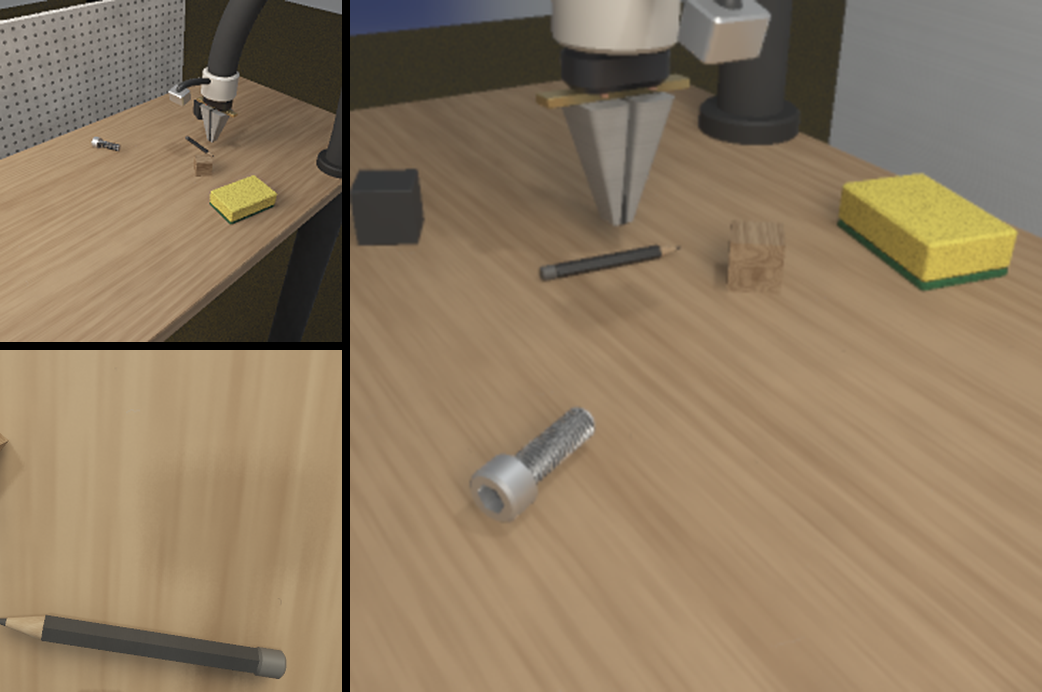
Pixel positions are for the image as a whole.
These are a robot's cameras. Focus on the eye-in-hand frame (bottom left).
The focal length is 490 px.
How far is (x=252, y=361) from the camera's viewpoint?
144 millimetres

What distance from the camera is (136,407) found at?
14.4 cm

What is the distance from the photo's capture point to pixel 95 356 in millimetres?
139

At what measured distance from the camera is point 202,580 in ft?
0.525

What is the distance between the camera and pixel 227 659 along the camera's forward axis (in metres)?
0.158

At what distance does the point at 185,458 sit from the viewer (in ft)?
0.489

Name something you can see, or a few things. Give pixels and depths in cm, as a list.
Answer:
- pencil (150, 645): 15.4 cm
